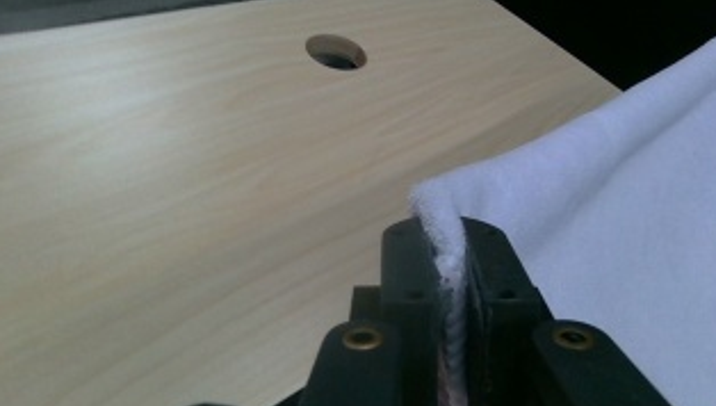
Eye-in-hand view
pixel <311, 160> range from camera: 313 millimetres
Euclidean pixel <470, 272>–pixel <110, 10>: 1657 millimetres
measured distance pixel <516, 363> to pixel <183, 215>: 220 millimetres
